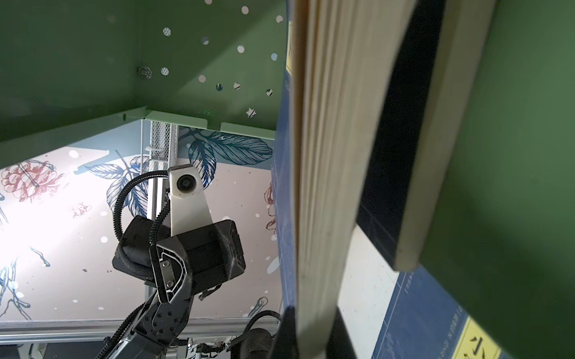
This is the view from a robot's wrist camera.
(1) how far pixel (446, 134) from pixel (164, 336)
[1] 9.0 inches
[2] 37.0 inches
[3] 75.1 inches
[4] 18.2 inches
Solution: [4]
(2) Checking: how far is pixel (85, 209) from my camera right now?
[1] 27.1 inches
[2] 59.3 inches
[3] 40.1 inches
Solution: [1]
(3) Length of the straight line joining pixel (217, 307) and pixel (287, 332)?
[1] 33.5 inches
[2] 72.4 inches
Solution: [1]
